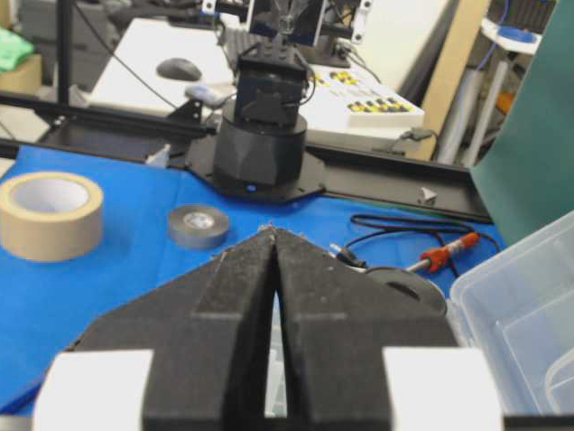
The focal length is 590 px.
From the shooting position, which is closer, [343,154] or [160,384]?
[160,384]

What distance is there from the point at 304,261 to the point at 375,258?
0.575m

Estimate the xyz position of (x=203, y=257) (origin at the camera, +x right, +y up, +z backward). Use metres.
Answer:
(-0.092, -0.047, -0.645)

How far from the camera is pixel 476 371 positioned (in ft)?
0.253

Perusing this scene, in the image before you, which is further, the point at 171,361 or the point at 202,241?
the point at 202,241

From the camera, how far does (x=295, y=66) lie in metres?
0.687

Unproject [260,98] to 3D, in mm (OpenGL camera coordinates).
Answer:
(-32, 142, -711)

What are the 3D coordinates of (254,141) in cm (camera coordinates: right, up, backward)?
(-4.1, 9.3, -74.0)

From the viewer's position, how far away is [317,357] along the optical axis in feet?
0.266

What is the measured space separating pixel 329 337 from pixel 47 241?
564 mm

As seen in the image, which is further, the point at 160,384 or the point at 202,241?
the point at 202,241

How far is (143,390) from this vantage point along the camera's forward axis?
77 millimetres

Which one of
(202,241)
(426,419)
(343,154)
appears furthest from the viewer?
(343,154)

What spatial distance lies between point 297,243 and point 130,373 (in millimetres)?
70

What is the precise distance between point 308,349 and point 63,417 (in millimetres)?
34

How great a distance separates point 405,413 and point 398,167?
87.0 cm

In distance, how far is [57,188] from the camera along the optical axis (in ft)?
2.107

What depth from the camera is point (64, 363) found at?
0.257ft

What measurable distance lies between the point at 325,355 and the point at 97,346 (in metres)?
0.032

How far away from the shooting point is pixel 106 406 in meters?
0.076

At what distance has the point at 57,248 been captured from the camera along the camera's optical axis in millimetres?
598

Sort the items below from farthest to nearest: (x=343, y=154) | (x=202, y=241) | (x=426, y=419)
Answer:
(x=343, y=154)
(x=202, y=241)
(x=426, y=419)

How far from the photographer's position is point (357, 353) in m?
0.080
